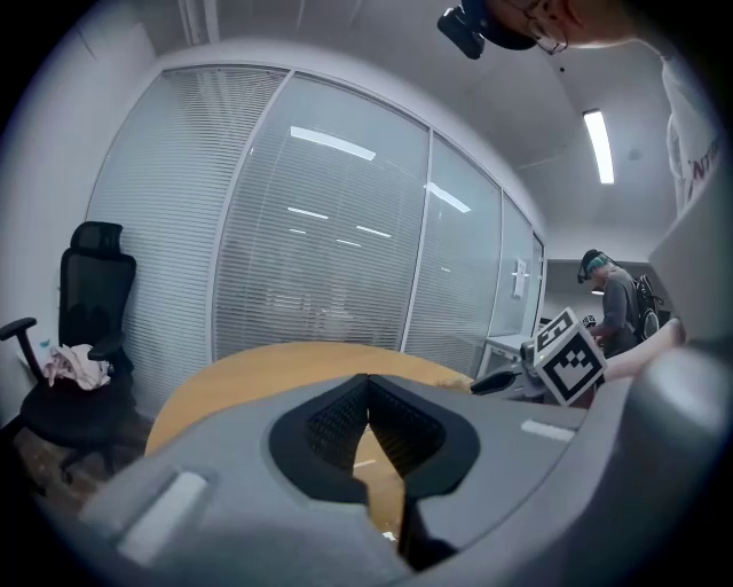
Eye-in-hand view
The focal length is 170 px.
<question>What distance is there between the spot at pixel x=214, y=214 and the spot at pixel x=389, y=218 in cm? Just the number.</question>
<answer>94.0</answer>
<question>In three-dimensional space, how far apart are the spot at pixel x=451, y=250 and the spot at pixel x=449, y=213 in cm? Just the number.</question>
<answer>28.2</answer>
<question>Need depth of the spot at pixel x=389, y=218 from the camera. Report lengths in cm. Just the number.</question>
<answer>99.2</answer>
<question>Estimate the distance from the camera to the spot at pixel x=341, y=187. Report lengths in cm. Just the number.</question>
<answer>86.5</answer>
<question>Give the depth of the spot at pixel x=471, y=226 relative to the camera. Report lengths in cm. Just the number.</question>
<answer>129.3</answer>
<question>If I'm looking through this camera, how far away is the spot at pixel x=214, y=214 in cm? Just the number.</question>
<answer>62.8</answer>
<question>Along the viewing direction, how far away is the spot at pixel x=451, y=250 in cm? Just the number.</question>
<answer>121.2</answer>
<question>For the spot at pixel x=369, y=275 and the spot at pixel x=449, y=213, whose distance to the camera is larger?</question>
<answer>spot at pixel x=449, y=213</answer>
